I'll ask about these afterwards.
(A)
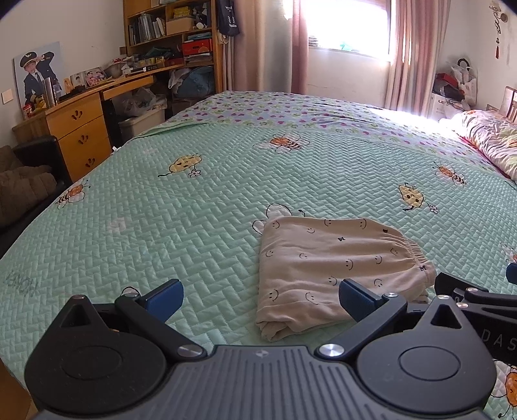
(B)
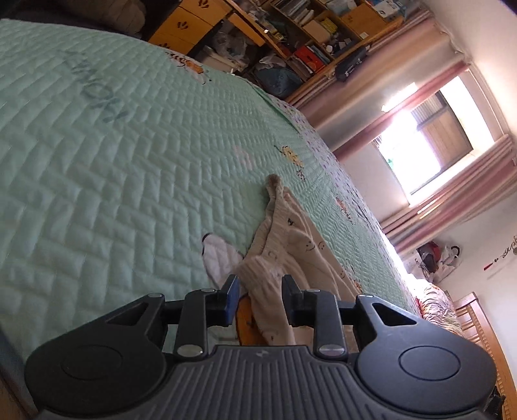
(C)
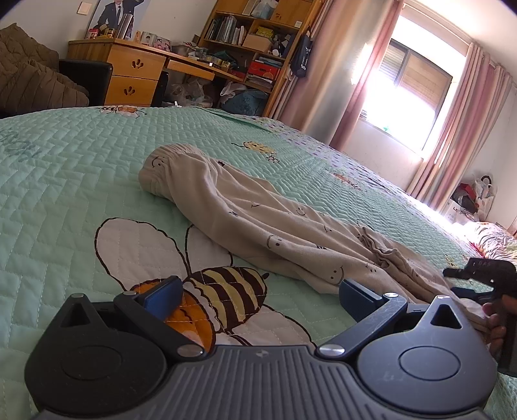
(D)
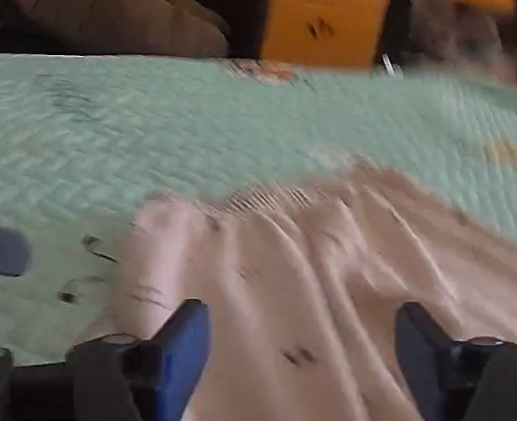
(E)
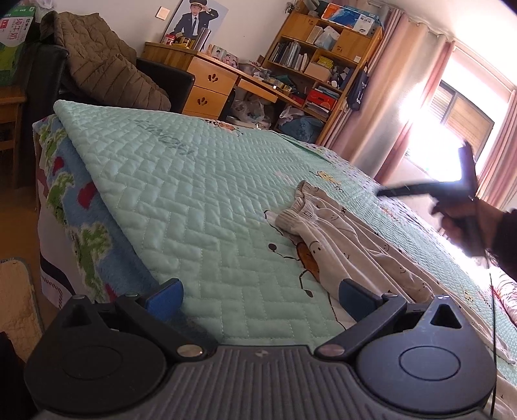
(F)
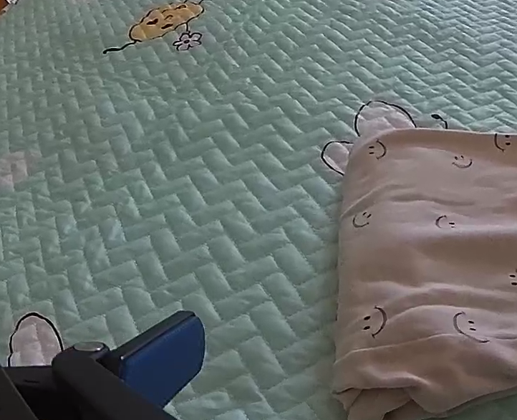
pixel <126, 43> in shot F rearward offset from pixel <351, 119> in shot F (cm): 14.5
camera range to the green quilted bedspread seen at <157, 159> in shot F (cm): 40.4
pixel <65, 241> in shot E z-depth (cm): 20.6
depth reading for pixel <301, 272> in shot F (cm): 30.8
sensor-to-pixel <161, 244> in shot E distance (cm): 16.6
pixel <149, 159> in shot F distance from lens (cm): 40.6
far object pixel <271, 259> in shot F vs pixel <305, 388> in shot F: pixel <271, 259> in shot F
